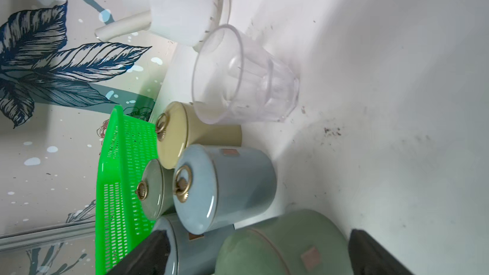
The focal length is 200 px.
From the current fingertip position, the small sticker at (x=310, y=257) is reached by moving 3.5 cm to the right, 4.4 cm down and 2.0 cm forward.
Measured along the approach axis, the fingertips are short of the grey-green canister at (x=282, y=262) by 1.1 cm.
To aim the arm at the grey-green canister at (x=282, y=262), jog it 1.5 cm to the right and 3.5 cm down.
